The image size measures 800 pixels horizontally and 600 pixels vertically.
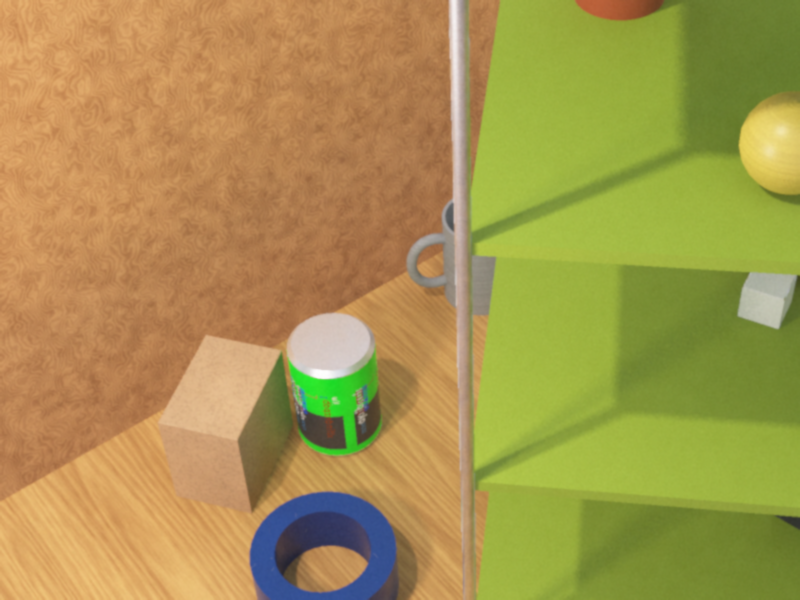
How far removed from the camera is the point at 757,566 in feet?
3.722

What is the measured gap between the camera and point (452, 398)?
50.58 inches

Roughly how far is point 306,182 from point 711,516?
0.565m

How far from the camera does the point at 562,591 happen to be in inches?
44.35

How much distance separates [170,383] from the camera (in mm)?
1537

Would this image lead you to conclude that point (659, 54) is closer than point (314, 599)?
Yes

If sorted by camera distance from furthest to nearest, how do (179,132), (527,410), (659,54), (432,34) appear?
1. (432,34)
2. (179,132)
3. (527,410)
4. (659,54)

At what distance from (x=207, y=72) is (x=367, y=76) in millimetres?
200

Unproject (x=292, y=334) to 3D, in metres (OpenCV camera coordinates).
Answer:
(-0.090, 0.029, 1.199)

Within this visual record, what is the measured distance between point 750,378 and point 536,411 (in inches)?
5.97

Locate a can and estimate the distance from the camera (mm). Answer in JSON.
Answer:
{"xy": [335, 383], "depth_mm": 1172}

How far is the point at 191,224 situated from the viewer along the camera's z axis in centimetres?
142.2

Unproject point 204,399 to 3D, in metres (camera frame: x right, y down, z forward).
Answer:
(-0.160, 0.081, 1.165)

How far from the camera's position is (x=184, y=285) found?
57.68 inches

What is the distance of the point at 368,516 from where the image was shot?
3.736 ft

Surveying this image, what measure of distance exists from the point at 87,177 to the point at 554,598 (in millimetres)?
565

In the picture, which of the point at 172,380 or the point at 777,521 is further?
the point at 172,380

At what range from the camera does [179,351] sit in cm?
151.7
